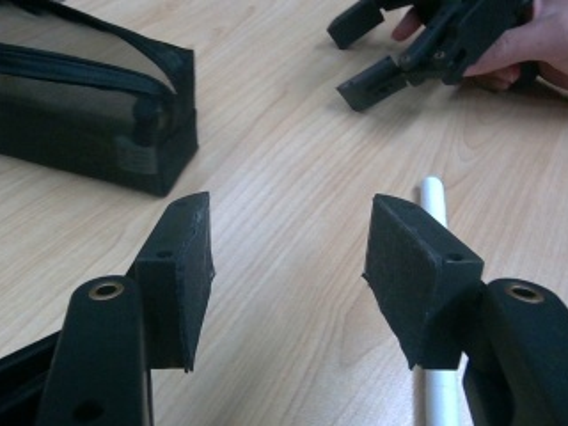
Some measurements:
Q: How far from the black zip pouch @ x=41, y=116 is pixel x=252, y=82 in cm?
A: Roughly 15.1 centimetres.
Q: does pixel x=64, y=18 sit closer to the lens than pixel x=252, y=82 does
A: Yes
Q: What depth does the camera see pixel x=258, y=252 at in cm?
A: That's 20.3 centimetres.
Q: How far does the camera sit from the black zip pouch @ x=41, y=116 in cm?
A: Roughly 18.7 centimetres from the viewpoint.
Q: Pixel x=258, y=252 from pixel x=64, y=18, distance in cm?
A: It's about 15.8 centimetres.
